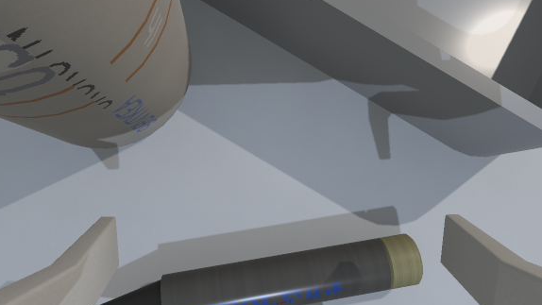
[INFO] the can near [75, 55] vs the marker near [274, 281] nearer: can
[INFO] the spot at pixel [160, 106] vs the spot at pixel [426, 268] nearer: spot at pixel [160, 106]
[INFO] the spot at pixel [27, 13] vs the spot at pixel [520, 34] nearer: spot at pixel [27, 13]
